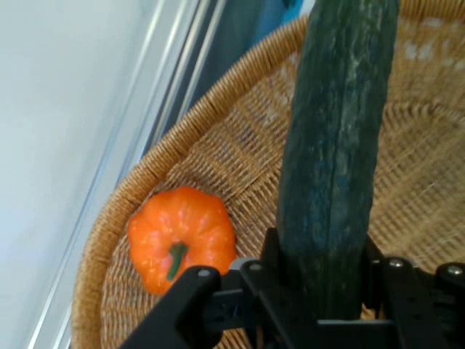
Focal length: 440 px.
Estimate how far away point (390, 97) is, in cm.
32.3
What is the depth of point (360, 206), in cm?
14.3
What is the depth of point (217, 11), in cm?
49.8
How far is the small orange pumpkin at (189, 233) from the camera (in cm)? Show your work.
Physical size ≈ 7.6 cm
Endpoints: (129, 254), (230, 220)
Size in pixels = √((230 − 129)² + (254 − 220)²) = 107 px
Depth = focal length × physical size / size in pixels = 440 × 7.6 / 107 = 31.3 cm
